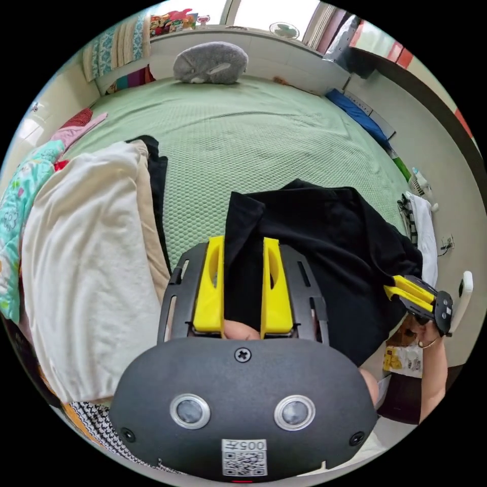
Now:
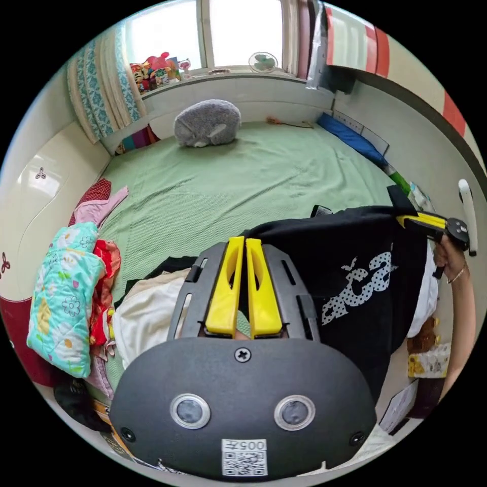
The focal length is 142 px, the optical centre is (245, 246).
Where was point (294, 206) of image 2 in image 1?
[296, 131]
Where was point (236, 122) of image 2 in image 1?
[242, 64]
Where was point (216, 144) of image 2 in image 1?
[214, 82]
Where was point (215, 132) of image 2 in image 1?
[217, 70]
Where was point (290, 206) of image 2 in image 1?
[291, 129]
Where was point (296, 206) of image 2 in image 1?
[297, 131]
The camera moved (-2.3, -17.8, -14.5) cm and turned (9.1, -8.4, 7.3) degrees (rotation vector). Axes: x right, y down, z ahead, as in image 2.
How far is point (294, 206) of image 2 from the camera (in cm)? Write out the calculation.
In image 1: (296, 131)
Lens distortion: too large to triangulate
Depth ~ 53.0 cm
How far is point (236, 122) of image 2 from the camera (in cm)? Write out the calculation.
In image 1: (242, 64)
Lens distortion: too large to triangulate
Depth ~ 69.3 cm
